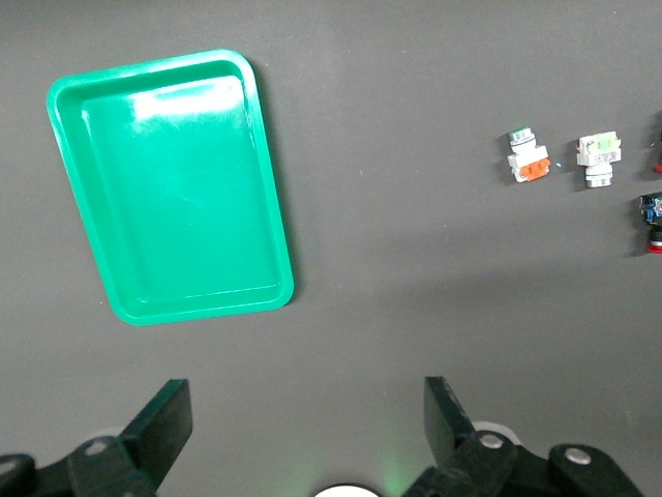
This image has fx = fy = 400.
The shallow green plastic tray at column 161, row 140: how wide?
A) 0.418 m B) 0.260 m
B

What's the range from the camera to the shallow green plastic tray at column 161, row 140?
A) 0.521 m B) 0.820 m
A

